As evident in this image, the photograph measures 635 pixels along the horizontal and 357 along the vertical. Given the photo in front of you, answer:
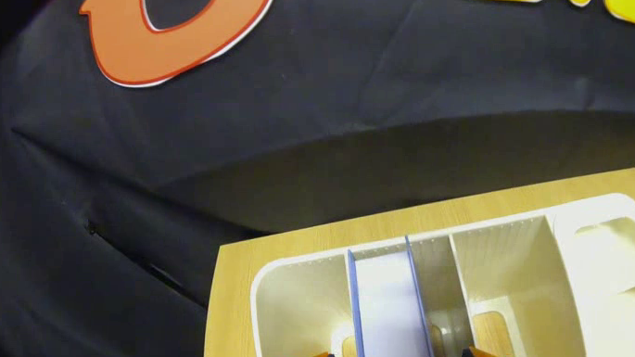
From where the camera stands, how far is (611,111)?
268 millimetres

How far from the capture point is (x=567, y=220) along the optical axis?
0.160m

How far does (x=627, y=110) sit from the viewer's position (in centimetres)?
24.8

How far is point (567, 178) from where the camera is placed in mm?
381

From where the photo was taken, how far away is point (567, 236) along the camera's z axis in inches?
6.04

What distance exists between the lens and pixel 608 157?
328 millimetres

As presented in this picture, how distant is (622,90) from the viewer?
234 mm

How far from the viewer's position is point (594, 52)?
22.9cm
